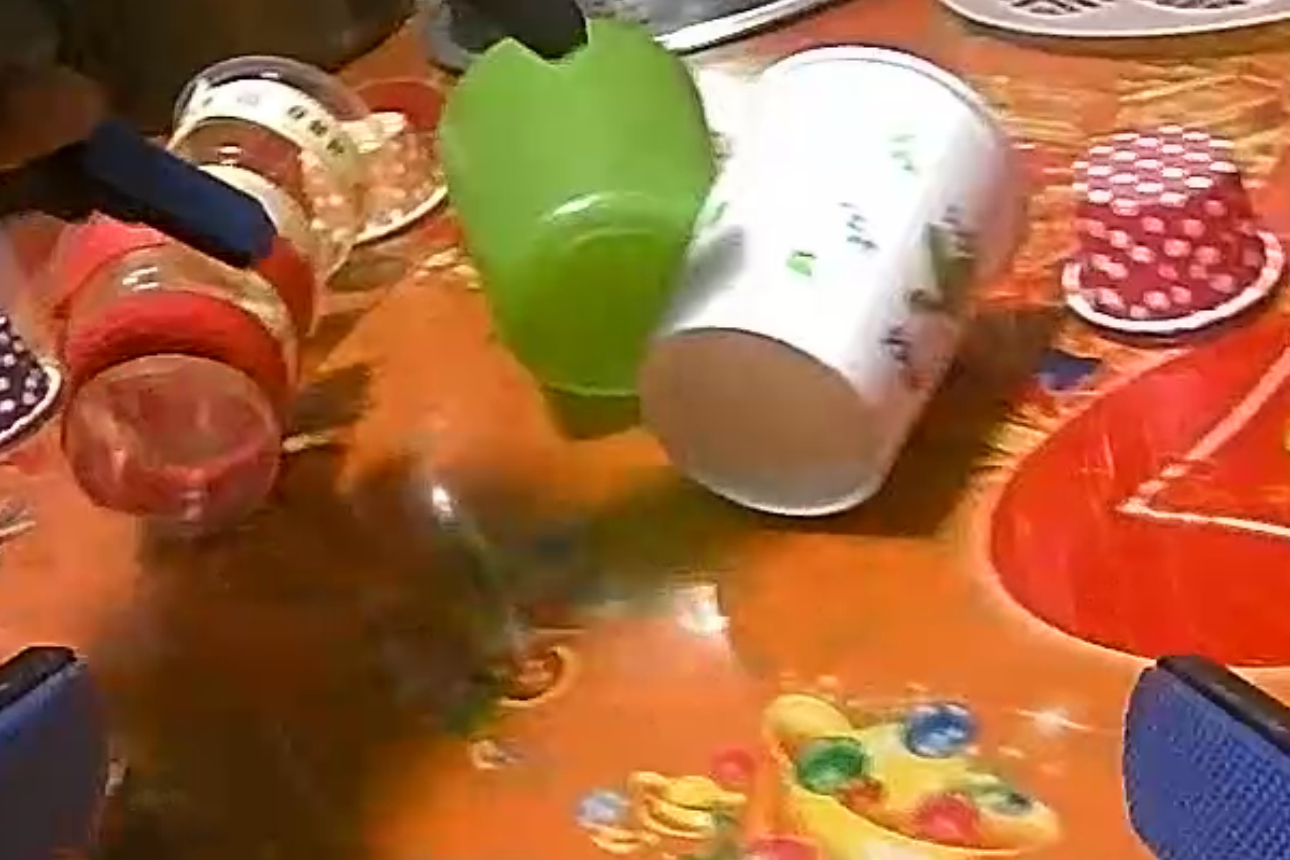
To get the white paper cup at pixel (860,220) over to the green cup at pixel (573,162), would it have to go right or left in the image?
Left.
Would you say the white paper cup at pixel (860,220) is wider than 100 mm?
Nope.
